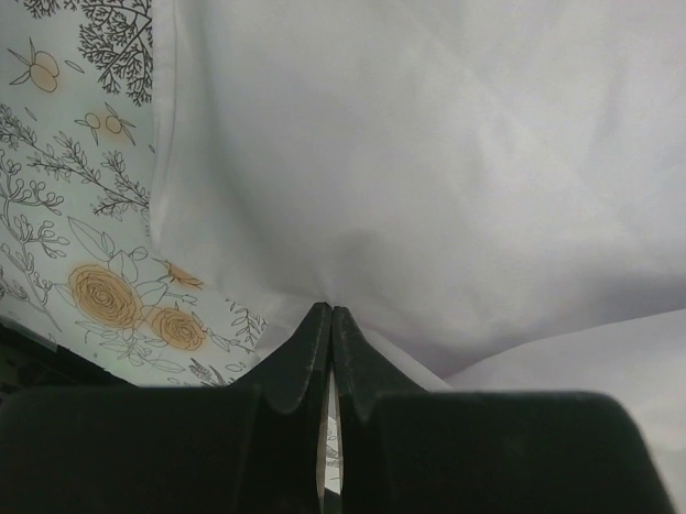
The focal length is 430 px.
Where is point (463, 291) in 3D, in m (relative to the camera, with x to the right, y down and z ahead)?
(0.047, 0.014, 0.172)

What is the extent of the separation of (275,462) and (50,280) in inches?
8.81

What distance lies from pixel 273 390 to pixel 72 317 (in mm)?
202

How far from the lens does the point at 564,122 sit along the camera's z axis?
0.454ft

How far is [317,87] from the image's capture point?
142 mm

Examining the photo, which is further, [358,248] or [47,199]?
[47,199]

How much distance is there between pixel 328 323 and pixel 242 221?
69mm

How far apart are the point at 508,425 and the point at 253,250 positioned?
15.6 centimetres

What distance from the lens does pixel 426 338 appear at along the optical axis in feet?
0.62

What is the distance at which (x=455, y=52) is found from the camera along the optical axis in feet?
0.44

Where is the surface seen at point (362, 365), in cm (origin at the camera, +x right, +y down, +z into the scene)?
(0.4, 2.3, 9.1)

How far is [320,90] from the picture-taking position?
0.468ft

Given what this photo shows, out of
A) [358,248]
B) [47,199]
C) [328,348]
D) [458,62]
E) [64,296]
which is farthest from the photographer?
[64,296]

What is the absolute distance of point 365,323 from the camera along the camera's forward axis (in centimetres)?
18.9

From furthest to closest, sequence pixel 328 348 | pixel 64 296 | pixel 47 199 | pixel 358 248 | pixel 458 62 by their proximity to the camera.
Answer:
pixel 64 296 > pixel 47 199 > pixel 358 248 > pixel 458 62 > pixel 328 348

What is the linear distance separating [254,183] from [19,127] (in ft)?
0.34

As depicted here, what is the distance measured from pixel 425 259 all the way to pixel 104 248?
14.7cm

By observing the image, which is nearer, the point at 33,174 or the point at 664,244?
the point at 664,244

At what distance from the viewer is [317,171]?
15.6 centimetres

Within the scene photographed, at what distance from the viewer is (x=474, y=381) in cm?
19.5

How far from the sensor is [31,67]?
0.526 ft

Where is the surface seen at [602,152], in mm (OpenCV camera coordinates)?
(84, -34, 140)

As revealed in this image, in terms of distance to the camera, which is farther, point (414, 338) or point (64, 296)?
point (64, 296)
